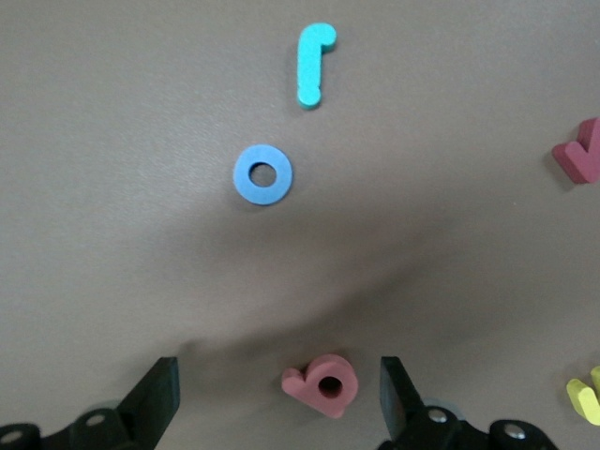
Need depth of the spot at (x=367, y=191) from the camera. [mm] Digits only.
164

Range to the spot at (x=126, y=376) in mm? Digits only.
164

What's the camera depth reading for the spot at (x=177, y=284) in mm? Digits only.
161

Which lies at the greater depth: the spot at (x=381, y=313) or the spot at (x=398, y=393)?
spot at (x=381, y=313)

